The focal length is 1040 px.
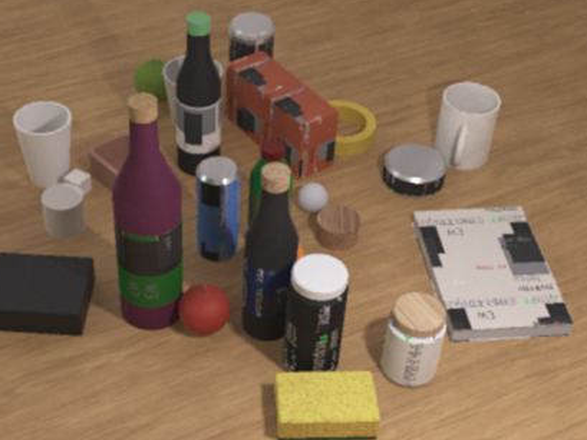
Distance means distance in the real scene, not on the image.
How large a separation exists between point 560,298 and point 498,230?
0.439ft

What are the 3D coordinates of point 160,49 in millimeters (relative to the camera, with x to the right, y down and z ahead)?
(-215, -275, 1686)

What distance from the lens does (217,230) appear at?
1.278 m

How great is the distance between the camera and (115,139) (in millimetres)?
1439

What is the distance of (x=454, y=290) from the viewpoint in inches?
50.27

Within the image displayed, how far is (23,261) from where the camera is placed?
4.086 feet

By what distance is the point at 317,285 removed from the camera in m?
1.092

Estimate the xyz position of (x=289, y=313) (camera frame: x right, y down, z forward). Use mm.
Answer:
(-5, 101, 1132)

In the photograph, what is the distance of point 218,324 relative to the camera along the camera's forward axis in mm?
1200

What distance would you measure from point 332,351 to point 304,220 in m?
0.279

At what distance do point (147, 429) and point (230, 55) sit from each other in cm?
64.1

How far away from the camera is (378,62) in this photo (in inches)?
66.55

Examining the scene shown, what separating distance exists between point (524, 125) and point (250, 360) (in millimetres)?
624

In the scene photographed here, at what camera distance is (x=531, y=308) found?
4.137 feet

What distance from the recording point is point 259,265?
1.147 metres

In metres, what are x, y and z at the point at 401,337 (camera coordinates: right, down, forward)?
(0.116, 0.128, 1.136)

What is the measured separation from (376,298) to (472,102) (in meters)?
0.373
